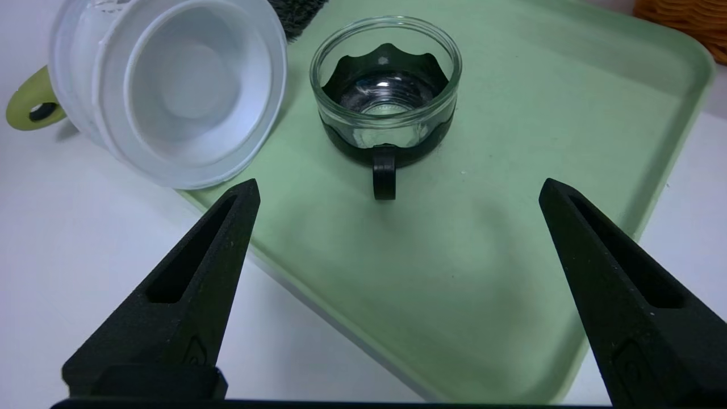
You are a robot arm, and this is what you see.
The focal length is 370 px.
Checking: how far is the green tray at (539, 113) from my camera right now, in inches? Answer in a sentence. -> Relative to the camera, the green tray at (539, 113) sits at a depth of 8.9 in.
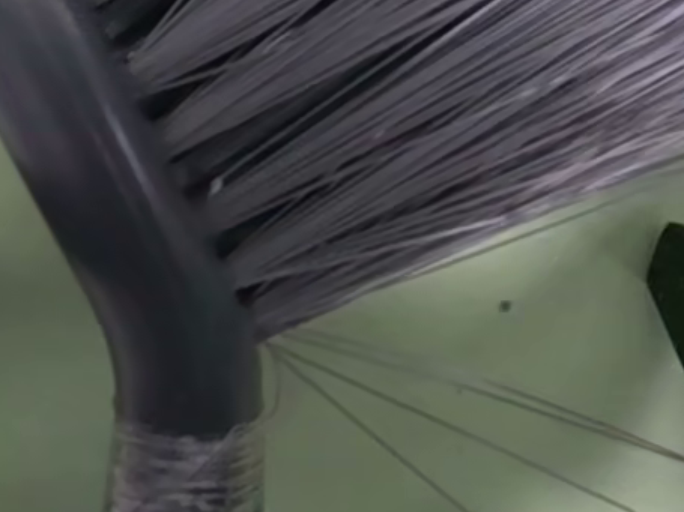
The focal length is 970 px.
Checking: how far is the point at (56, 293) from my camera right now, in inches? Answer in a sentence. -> Relative to the camera, the point at (56, 293) sits at a depth of 5.2 in.
